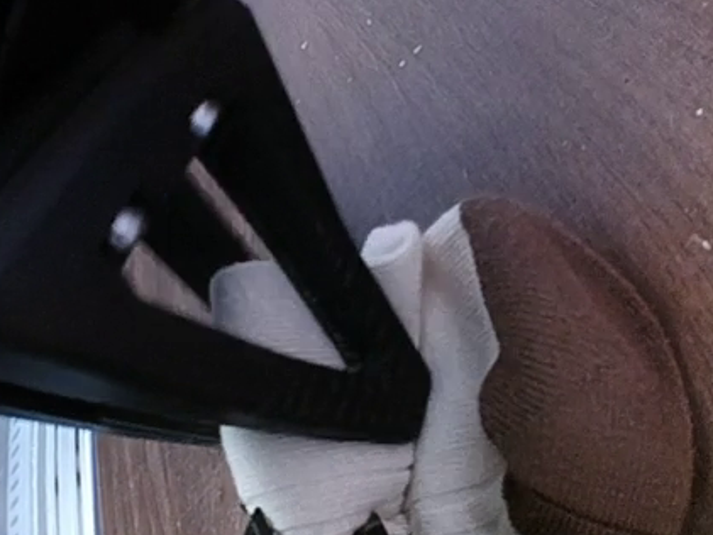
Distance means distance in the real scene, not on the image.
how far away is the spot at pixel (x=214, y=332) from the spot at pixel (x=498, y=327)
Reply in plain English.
Close to 47 mm.

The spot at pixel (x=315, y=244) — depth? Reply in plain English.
Somewhere near 88 mm.

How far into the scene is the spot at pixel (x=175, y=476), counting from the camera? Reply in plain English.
Approximately 153 mm.

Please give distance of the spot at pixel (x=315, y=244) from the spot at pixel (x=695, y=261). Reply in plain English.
Approximately 56 mm.

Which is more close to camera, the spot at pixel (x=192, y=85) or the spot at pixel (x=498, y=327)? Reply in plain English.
Should be the spot at pixel (x=192, y=85).

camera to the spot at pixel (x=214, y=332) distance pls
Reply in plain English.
Estimated at 70 mm.

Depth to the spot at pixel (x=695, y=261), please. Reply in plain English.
The camera is 71 mm from the spot at pixel (x=695, y=261).

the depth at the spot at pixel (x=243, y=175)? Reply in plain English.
Close to 86 mm.

